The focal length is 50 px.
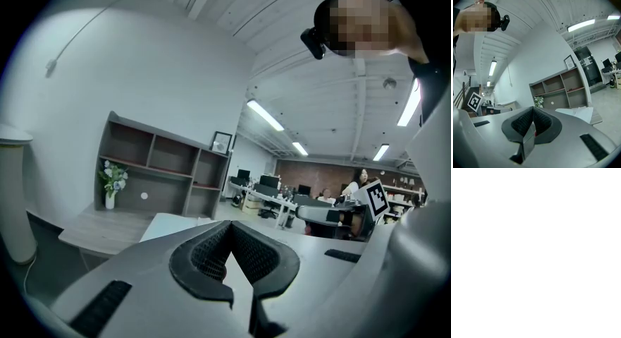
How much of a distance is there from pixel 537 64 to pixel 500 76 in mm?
2446

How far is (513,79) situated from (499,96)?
2.208 meters

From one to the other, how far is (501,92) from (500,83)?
0.538 meters

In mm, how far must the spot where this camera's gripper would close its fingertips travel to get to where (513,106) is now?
1345

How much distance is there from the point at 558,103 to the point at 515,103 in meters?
1.418

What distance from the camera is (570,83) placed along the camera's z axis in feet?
2.307

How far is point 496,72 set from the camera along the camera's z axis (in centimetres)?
241.2

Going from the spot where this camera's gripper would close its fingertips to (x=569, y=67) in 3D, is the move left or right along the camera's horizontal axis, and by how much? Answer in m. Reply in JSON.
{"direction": "right", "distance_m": 0.499}

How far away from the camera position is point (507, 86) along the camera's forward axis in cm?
183.9

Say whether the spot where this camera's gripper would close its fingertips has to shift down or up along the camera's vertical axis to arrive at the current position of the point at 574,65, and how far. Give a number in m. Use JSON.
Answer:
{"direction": "up", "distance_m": 0.294}

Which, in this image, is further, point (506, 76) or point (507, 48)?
point (506, 76)

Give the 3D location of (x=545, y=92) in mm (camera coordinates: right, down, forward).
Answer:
(145, 144, 810)

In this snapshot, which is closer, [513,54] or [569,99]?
[569,99]

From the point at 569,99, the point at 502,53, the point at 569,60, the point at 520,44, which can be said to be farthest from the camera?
the point at 502,53

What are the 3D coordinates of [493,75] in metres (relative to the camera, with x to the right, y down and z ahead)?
(-2.798, -0.558, 2.534)

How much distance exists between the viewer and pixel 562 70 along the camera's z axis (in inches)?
29.67

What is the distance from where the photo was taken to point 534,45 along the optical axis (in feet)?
3.299

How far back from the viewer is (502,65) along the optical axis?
2081 mm

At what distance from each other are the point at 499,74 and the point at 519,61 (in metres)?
2.010

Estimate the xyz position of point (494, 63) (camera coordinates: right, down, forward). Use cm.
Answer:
(-153.9, -74.6, 136.0)

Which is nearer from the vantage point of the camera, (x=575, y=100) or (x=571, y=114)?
(x=571, y=114)

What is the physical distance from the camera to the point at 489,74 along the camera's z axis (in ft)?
5.648

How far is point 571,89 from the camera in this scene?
0.681 m

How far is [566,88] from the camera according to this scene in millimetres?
736

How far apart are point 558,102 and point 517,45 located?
6.651 feet

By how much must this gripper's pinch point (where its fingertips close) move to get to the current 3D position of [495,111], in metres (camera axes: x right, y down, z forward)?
(-0.142, 0.053, 0.029)

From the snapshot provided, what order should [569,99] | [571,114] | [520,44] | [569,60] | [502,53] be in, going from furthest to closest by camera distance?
[502,53]
[520,44]
[569,99]
[569,60]
[571,114]
